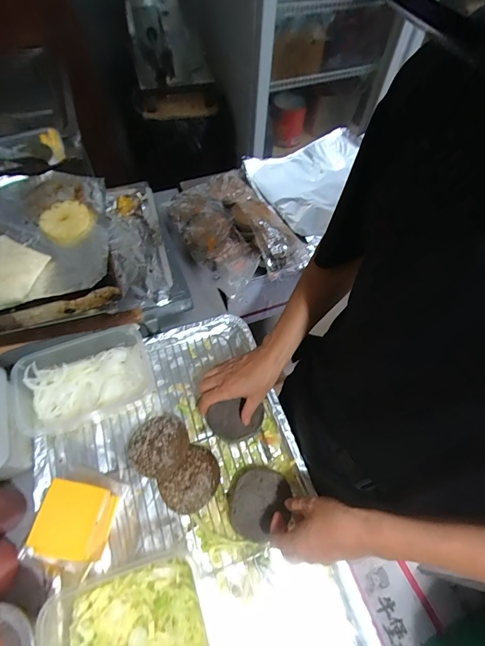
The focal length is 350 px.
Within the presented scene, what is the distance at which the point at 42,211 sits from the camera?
600 millimetres

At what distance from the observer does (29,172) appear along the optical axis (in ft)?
2.048

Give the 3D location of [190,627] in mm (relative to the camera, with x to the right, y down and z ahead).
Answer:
(-63, 373, 424)

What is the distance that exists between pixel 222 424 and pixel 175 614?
23.9 cm

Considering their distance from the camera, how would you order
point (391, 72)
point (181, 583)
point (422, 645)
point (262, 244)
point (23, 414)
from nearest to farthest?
point (181, 583) < point (23, 414) < point (262, 244) < point (422, 645) < point (391, 72)

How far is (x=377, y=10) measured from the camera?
1.102 meters

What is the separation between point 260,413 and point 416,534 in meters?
0.264

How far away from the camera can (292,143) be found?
1469 mm

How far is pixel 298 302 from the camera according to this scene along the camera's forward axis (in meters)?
0.501

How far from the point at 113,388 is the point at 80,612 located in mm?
283

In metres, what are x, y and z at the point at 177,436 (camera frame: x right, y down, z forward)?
(-0.096, 0.168, 0.512)

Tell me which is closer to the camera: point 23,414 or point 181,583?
point 181,583

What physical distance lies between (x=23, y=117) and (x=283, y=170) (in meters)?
0.996

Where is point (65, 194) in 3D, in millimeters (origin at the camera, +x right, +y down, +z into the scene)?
(-318, -230, 622)

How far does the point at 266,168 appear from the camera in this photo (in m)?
0.825

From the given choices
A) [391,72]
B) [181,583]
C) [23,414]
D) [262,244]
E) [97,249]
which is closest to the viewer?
[181,583]

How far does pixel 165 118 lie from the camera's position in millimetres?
1184

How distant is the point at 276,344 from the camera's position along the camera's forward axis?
50.7 centimetres

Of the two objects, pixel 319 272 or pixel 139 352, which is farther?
pixel 139 352

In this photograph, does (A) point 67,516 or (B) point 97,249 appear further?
(B) point 97,249

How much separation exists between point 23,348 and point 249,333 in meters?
0.377

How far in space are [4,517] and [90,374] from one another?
0.721 ft

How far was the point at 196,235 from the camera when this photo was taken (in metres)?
0.715
